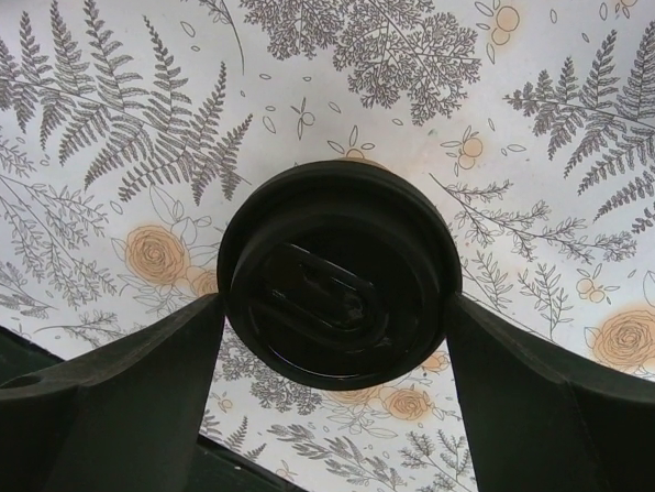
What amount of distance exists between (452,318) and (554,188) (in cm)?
12.9

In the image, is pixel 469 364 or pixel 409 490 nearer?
pixel 469 364

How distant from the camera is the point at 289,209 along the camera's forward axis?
0.445 ft

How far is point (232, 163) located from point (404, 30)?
0.364ft

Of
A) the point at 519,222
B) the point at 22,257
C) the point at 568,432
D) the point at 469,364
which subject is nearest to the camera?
the point at 568,432

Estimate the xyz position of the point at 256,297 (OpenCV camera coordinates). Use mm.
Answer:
(-24, 17, 145)

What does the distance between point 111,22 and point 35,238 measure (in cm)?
14.0

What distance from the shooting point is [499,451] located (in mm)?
97

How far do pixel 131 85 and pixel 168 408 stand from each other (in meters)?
0.188

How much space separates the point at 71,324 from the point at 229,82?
0.642 feet

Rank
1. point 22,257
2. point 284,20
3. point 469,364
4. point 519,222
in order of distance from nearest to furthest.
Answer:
point 469,364
point 284,20
point 519,222
point 22,257

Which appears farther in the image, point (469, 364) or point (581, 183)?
point (581, 183)

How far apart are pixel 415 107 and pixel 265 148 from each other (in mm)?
81

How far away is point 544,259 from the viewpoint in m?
0.239

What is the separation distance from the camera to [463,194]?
230 mm

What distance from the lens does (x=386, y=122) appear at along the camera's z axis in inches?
8.69

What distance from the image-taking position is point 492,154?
0.724 feet

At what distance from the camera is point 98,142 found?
242mm

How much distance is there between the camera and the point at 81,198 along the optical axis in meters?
0.255

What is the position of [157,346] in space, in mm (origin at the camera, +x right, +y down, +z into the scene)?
(-38, 22, 97)

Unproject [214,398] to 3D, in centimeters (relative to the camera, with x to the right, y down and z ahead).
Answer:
(-7.9, 10.7, 30.3)

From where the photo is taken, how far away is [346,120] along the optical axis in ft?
0.730

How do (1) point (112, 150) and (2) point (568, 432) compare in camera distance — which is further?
(1) point (112, 150)
